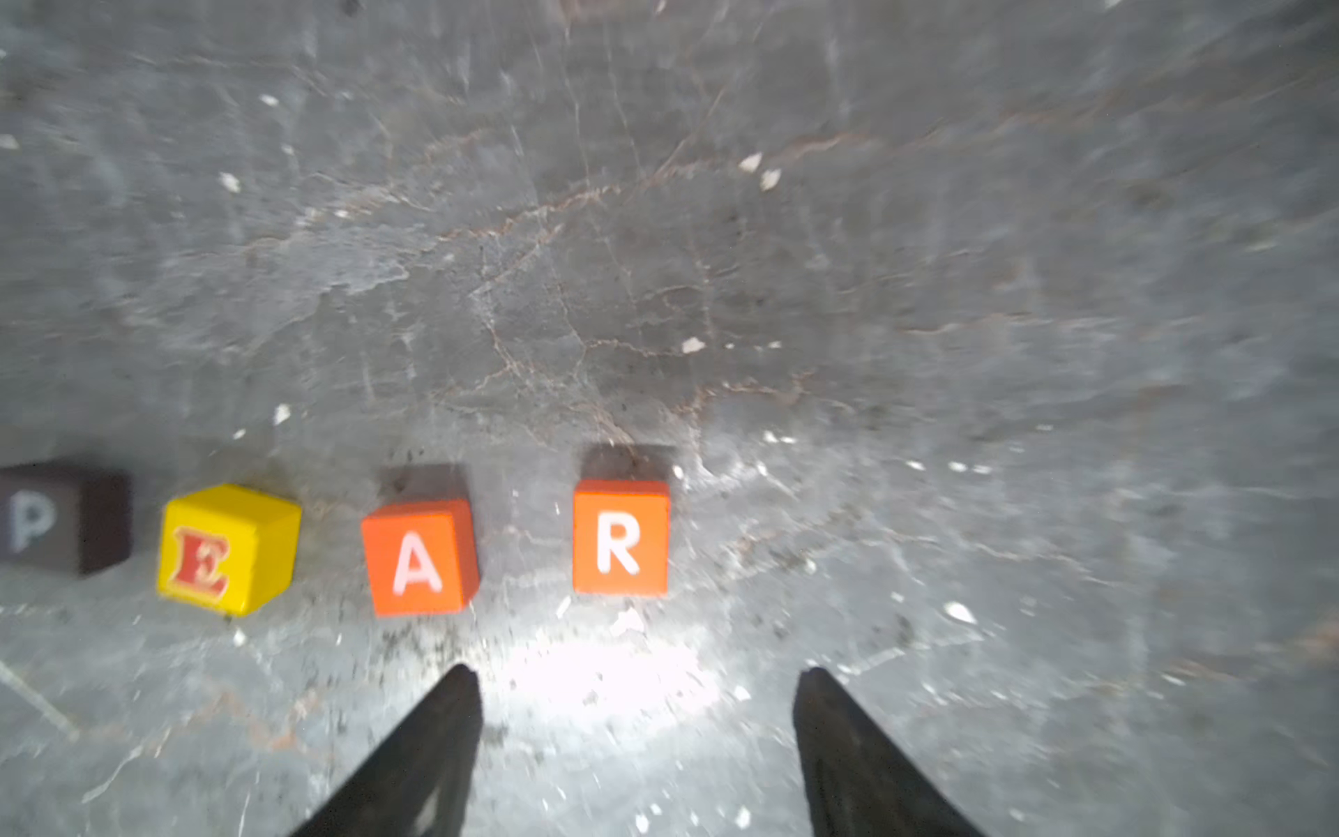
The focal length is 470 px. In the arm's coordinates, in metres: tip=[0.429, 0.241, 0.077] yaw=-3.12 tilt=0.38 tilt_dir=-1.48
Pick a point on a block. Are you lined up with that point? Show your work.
Block: pixel (420, 559)
Spot straight below the gripper: (653, 583)
Error right in the image ≈ -0.071 m
Error up in the image ≈ 0.006 m
Image right, in the arm's axes = (cos(yaw), sin(yaw)) = (cos(-3.12), sin(-3.12)) = (-1.000, -0.022)
Image up, in the arm's axes = (-sin(yaw), cos(yaw)) = (0.022, -1.000)
Move = error right × image right + error up × image up = -0.071 × (-1.000, -0.022) + 0.006 × (0.022, -1.000) = (0.071, -0.004) m
New position = tip + move = (0.429, 0.241) + (0.071, -0.004) = (0.500, 0.237) m
Distance to move = √(0.071² + (-0.004)²) = 0.071 m
Lined up (within 0.02 m)? 0.071 ≥ 0.02, so no
